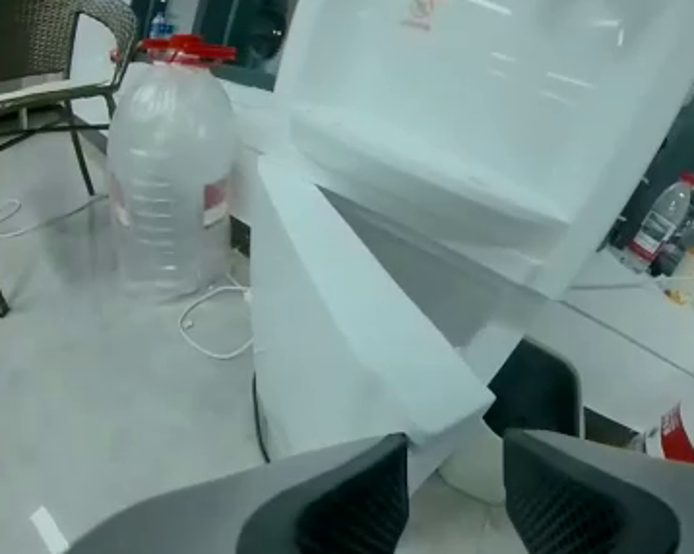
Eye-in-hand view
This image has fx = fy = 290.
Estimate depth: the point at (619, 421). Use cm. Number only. 39.1
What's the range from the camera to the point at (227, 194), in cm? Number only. 69.9
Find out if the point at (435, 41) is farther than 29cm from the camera No.
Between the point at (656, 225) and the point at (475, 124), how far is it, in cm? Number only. 48.2
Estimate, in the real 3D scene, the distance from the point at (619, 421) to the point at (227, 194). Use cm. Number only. 102.1
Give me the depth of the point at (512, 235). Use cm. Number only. 17.7
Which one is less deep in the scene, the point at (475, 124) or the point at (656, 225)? point at (475, 124)
